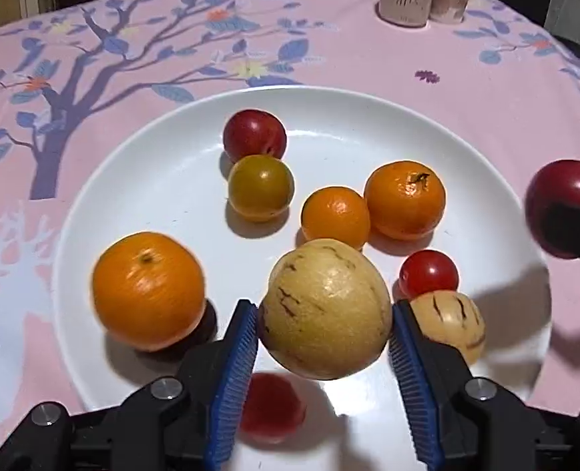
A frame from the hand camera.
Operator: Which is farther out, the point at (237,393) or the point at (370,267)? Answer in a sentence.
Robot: The point at (370,267) is deeper.
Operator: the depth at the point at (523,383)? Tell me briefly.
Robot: Depth: 15.2 cm.
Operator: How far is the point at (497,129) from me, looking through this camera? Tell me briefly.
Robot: Roughly 31.8 cm.
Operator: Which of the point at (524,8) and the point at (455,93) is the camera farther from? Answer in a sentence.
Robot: The point at (524,8) sits farther back.
